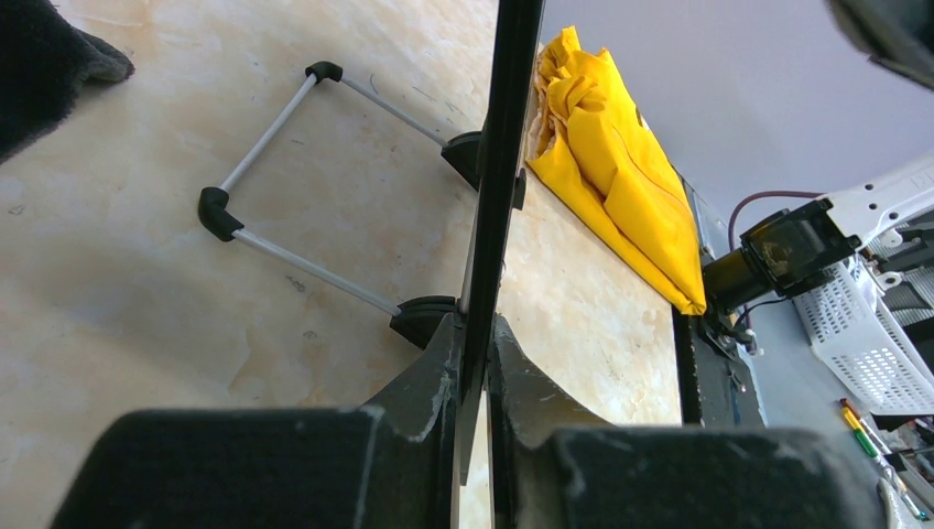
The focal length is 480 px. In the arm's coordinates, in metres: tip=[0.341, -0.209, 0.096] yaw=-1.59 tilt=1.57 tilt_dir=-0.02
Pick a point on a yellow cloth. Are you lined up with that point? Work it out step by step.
Yellow cloth: pixel (598, 160)
Spot straight below the gripper: (356, 415)
Error right in the image: about 0.173 m
Error up in the image: about 0.270 m
Image right, in the arm's axes = (cos(yaw), sin(yaw)) = (cos(-1.59), sin(-1.59)) = (-0.019, -1.000)
Image up, in the arm's axes = (-sin(yaw), cos(yaw)) = (1.000, -0.019)
Move = error right * image right + error up * image up = 0.173 * (-0.019, -1.000) + 0.270 * (1.000, -0.019) = (0.267, -0.178) m
Target = tip + move = (0.341, -0.209) + (0.267, -0.178) = (0.608, -0.387) m
Distance to move = sqrt(0.267^2 + (-0.178)^2) = 0.321 m
Lined up (within 0.02 m)? 0.321 >= 0.02, so no
